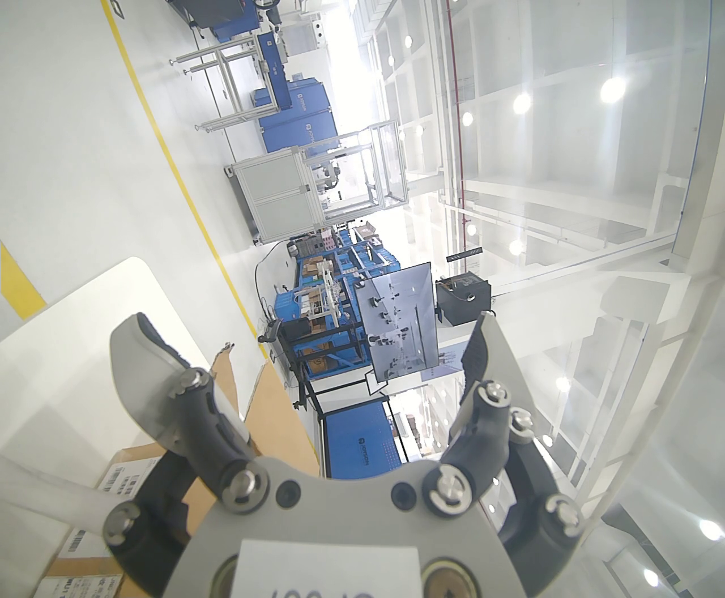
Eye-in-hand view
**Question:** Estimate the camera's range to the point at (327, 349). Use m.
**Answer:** Around 3.36 m.

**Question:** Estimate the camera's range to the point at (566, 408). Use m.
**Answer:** Around 5.14 m.

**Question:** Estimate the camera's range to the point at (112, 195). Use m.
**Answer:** Around 1.21 m.

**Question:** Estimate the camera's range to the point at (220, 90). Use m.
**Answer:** Around 3.60 m.

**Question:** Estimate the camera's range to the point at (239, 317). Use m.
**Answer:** Around 2.30 m.

